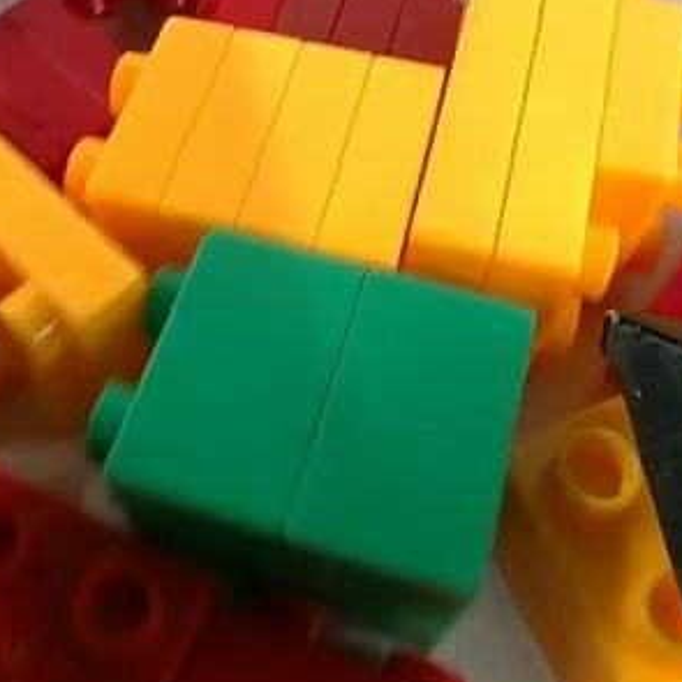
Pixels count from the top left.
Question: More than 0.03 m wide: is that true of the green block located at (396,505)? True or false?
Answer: false

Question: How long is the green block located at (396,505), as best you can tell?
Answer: 0.032 m

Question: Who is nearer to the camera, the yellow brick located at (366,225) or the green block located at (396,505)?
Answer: the green block

